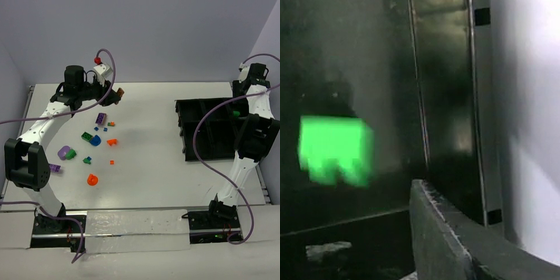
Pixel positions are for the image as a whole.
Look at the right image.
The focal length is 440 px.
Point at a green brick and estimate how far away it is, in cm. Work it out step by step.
Location: (335, 149)
Endpoints: (297, 148), (373, 153)
Size in the image = sqrt((373 - 297)**2 + (153 - 148)**2) = 76 px
Physical size ~ 4.5 cm
Depth = focal length * physical size / size in the image = 440 * 4.5 / 76 = 26.1 cm
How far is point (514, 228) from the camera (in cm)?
21.7
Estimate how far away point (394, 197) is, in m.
0.272
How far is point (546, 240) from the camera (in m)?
0.195
